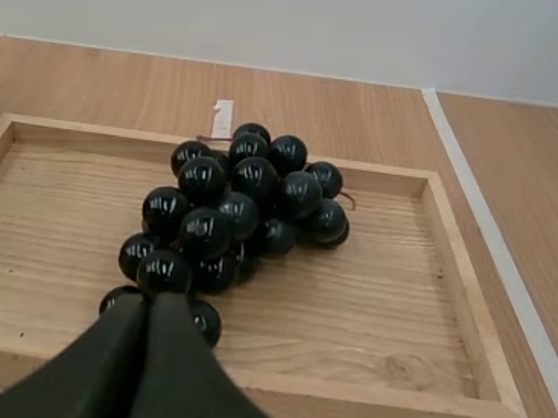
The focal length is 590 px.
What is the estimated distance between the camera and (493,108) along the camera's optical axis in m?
0.483

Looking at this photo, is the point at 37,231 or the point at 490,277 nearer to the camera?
the point at 37,231

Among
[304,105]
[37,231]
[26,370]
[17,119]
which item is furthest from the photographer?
[304,105]

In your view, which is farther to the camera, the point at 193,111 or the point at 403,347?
the point at 193,111

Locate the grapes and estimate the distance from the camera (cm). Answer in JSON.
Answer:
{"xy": [231, 210], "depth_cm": 24.5}

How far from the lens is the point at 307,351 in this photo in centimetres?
26.1

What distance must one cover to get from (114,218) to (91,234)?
0.056 ft

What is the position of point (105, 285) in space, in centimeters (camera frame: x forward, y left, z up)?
(26.8, 8.0, -3.5)

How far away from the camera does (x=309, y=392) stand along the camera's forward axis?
228 millimetres

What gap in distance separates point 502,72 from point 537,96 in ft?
0.131

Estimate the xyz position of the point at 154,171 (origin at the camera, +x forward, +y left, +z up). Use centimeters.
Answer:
(33.7, 7.3, 2.2)

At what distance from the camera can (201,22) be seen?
1.472ft

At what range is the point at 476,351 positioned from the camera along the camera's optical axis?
0.266 meters

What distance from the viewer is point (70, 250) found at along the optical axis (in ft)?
0.919

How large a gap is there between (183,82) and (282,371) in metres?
0.259

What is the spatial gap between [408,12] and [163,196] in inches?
11.43

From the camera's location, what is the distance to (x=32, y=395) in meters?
0.072

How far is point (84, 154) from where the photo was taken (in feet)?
1.105
